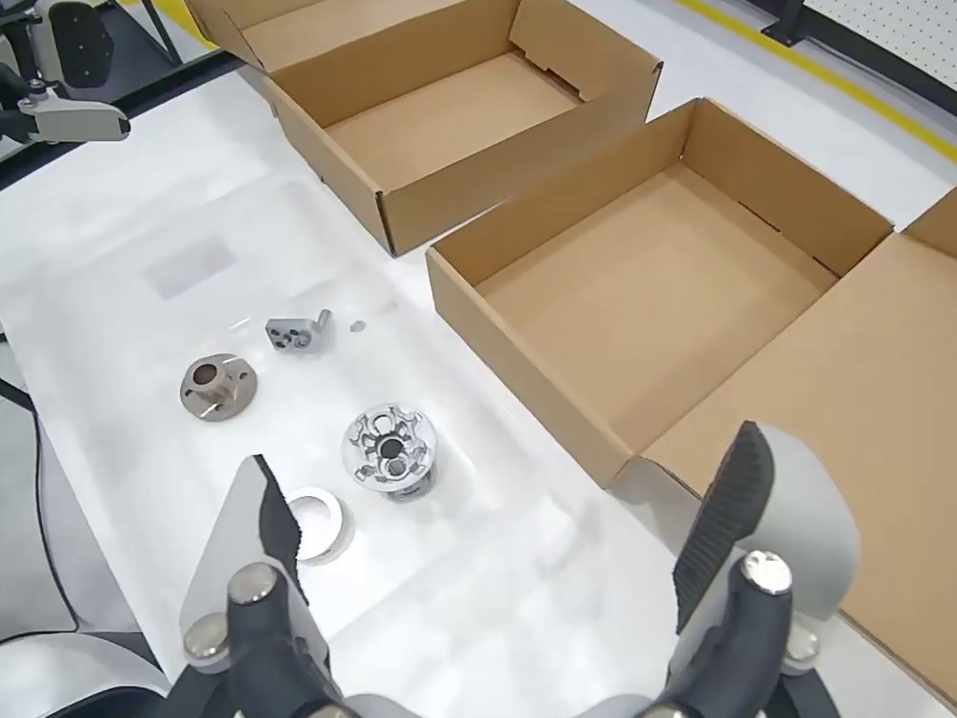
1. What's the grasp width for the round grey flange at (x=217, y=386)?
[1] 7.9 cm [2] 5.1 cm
2
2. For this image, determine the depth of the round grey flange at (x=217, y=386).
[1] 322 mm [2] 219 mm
1
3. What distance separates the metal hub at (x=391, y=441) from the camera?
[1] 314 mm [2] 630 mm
1
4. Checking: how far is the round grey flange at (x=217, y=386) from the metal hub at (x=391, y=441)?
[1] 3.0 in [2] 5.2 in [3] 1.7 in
2
